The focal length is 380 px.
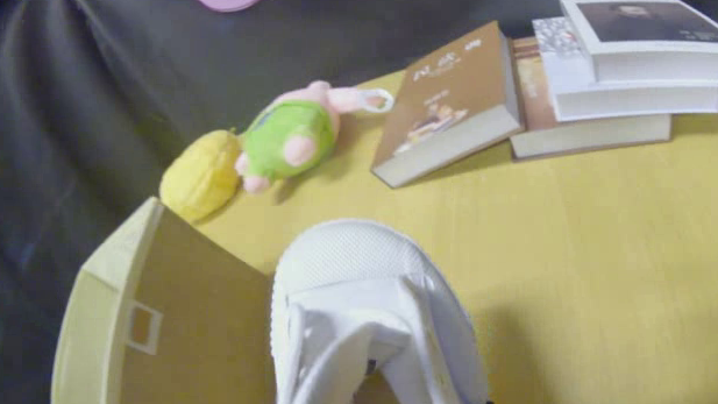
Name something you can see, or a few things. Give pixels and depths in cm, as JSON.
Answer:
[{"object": "open storage box", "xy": [166, 358], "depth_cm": 24.3}, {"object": "desk", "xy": [690, 299], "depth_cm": 17.9}]

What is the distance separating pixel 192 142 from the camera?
3.624 feet

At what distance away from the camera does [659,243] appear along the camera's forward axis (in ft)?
0.728

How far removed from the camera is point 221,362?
0.292 meters

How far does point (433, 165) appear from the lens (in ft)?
1.254

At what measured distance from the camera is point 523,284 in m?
0.264

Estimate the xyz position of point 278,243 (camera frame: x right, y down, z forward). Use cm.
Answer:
(-10.2, 5.6, 47.2)

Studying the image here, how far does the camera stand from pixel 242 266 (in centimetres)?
39.7

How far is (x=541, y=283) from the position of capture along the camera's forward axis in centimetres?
25.6

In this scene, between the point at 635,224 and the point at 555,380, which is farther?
the point at 635,224

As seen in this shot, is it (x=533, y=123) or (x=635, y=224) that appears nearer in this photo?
(x=635, y=224)

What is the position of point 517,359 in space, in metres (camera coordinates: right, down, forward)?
(0.105, 0.124, 0.225)

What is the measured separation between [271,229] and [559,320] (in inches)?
14.98

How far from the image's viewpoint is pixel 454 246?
327 mm

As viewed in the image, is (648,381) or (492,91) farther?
(492,91)

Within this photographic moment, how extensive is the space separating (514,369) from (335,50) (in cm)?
84.0

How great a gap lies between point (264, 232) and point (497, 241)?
0.320 metres

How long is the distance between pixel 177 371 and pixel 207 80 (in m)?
0.918
